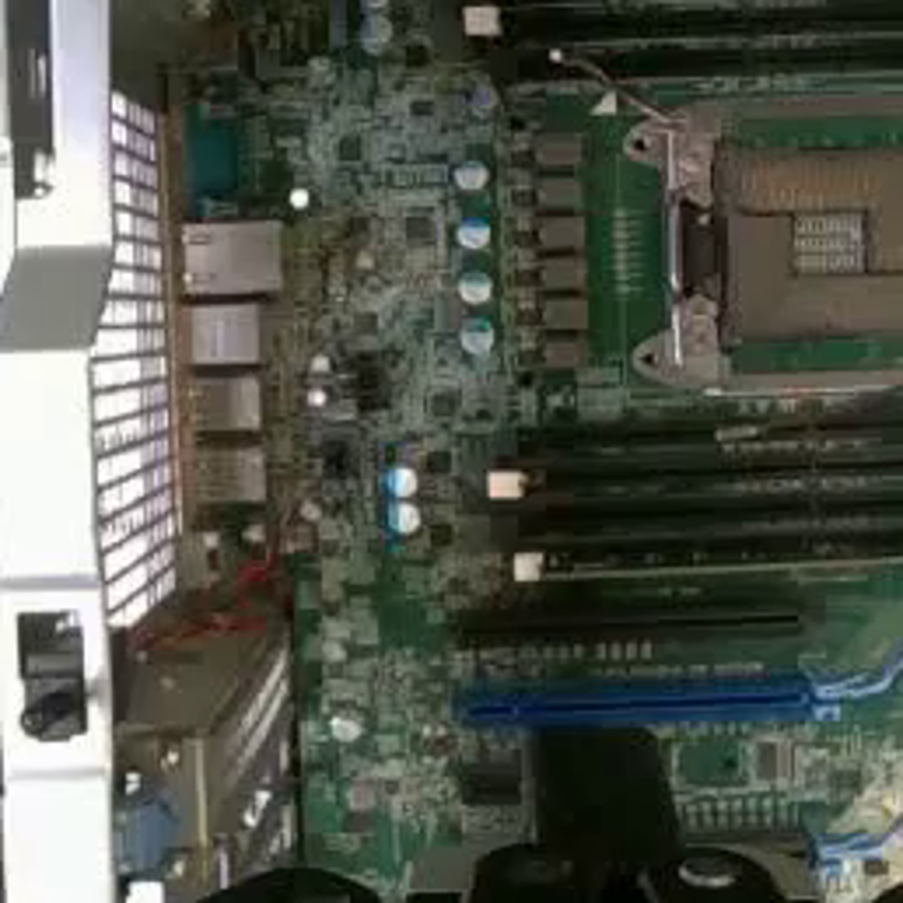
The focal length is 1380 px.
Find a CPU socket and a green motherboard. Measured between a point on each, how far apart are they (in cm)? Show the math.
CPU socket: at (834, 267), depth ≈ 35.4 cm
Green motherboard: at (495, 243), depth ≈ 35.5 cm
Gap in the image plane ≈ 8.7 cm
Depth gap = 35.5 − 35.4 = 0.1 cm
Total distance = √(gap in the image plane² + depth gap²) = √(8.7² + 0.1²) = 8.7 cm
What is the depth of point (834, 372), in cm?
35.4
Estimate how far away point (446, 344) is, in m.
0.36
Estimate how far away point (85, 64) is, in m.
0.22
